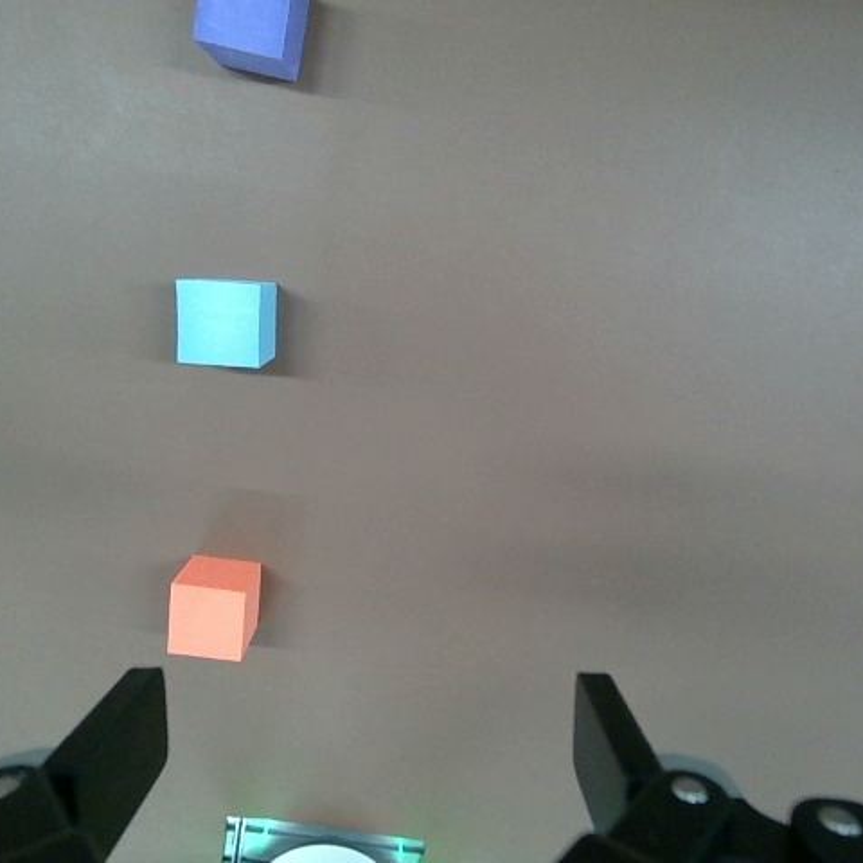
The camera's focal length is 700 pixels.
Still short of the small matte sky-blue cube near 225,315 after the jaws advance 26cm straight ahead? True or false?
true

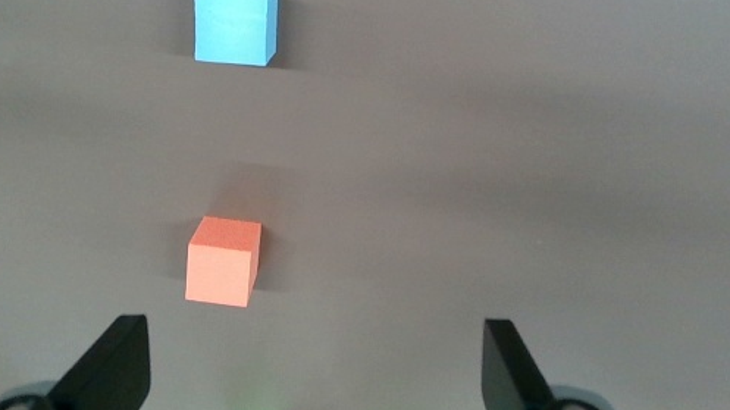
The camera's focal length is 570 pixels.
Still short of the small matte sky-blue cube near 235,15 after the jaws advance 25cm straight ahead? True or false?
true

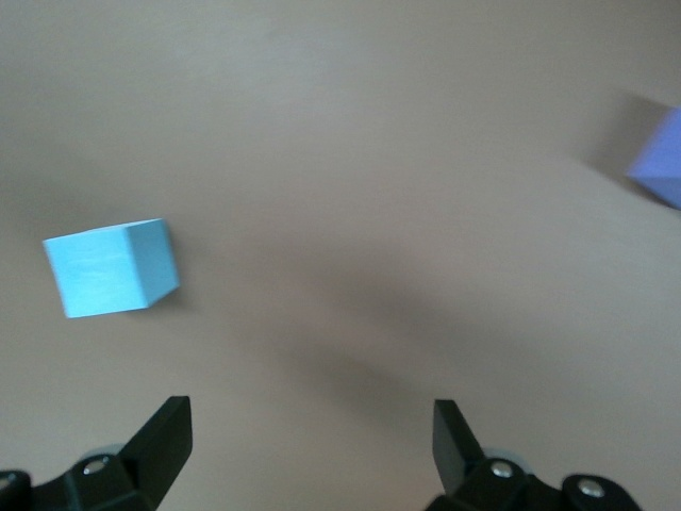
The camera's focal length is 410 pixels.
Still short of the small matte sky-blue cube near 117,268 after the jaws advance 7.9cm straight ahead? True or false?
true

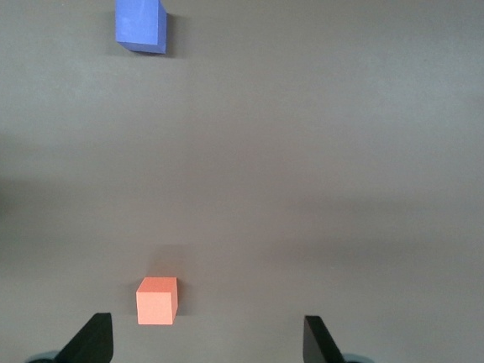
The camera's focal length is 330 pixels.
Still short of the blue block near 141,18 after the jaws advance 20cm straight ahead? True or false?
true

